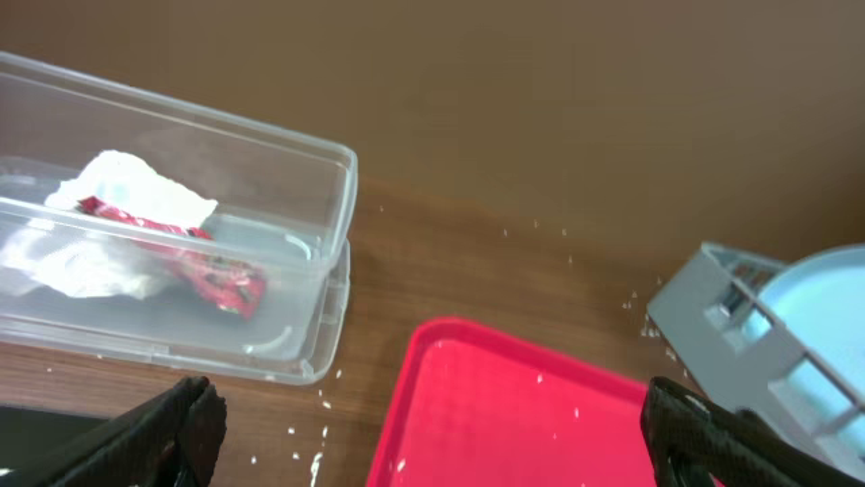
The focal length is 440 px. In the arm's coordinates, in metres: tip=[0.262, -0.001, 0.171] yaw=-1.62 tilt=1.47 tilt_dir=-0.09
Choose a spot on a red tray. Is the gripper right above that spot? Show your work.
Red tray: at (511, 417)
Where the gripper would land: below the image
Gap right in the image ≈ 0.126 m
Gap up in the image ≈ 0.153 m
Image right, in the arm's axes = (cos(yaw), sin(yaw)) = (cos(-1.62), sin(-1.62)) = (-0.049, -0.999)
Image up, in the arm's axes = (-sin(yaw), cos(yaw)) = (0.999, -0.049)
Move = gap right × image right + gap up × image up = 0.126 × (-0.049, -0.999) + 0.153 × (0.999, -0.049) = (0.147, -0.133) m
New position = tip + move = (0.262, -0.001) + (0.147, -0.133) = (0.409, -0.134) m
Distance to move = √(0.147² + (-0.133)²) = 0.198 m
Lined up (within 0.02 m)? 0.198 ≥ 0.02, so no
